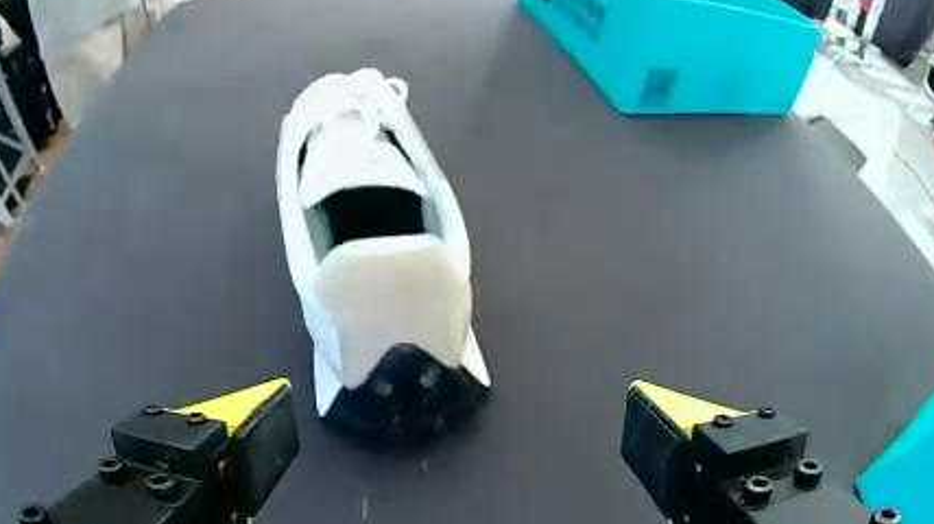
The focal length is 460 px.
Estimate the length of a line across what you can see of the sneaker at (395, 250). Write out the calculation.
Physical size ≈ 8.7 cm
Endpoints: (288, 273), (468, 236)
Size in the image = sqrt((468 - 288)^2 + (273 - 236)^2) = 184 px
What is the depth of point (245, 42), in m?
0.564
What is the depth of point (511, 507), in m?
0.197
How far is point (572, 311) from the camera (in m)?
0.286
